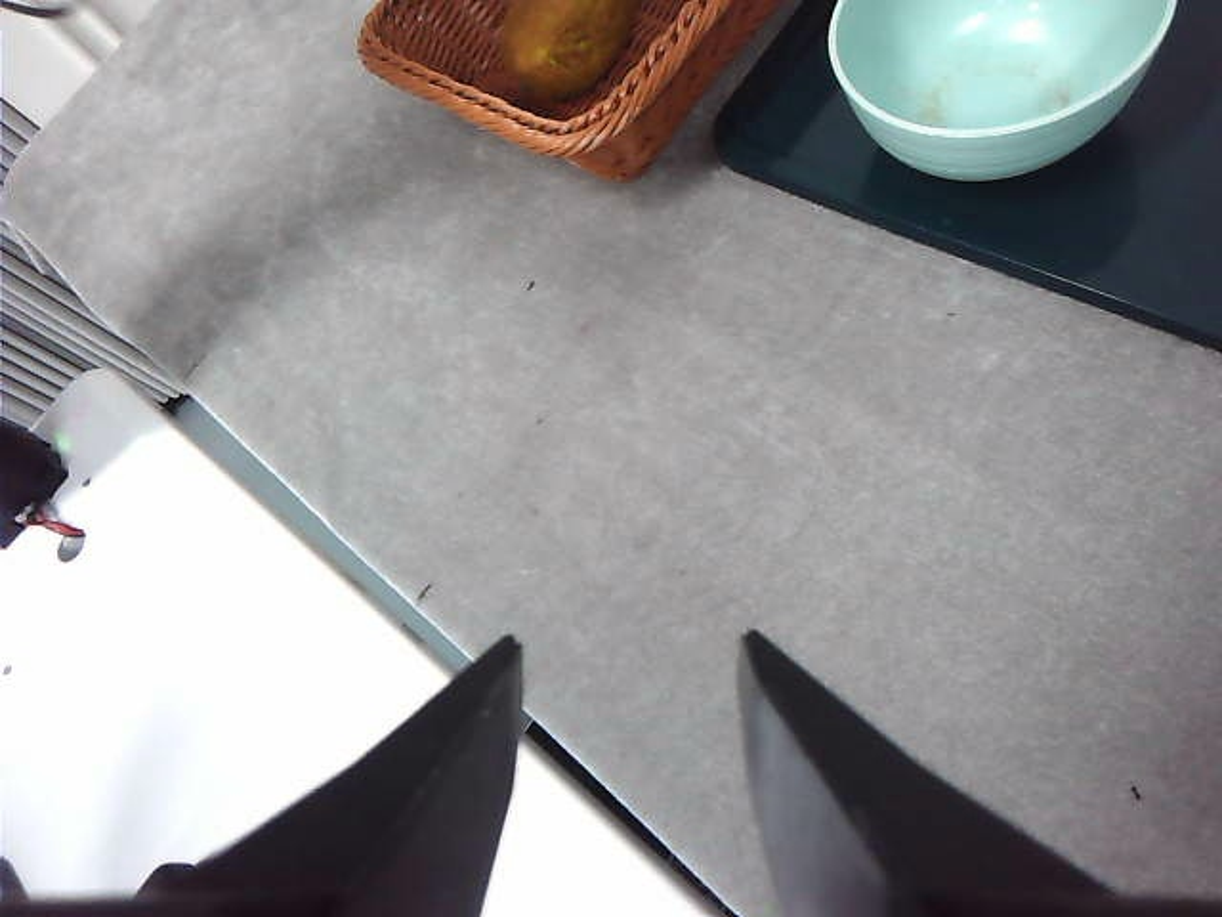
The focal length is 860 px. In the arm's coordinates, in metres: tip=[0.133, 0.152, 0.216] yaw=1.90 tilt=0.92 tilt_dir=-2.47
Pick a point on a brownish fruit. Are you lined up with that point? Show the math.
Brownish fruit: at (558, 42)
Spot straight below the gripper: (860, 803)
Gap right in the image: about -0.097 m
Gap up in the image: about 0.343 m
Image right, in the arm's axes = (cos(yaw), sin(yaw)) = (cos(1.90), sin(1.90)) = (-0.323, 0.946)
Image up, in the arm's axes = (-sin(yaw), cos(yaw)) = (-0.946, -0.323)
Move = gap right * image right + gap up * image up = -0.097 * (-0.323, 0.946) + 0.343 * (-0.946, -0.323) = (-0.293, -0.203) m
Target = tip + move = (0.133, 0.152) + (-0.293, -0.203) = (-0.160, -0.051) m
Length of the move = sqrt((-0.293)^2 + (-0.203)^2) = 0.356 m
Lined up (within 0.02 m)? 0.356 >= 0.02, so no
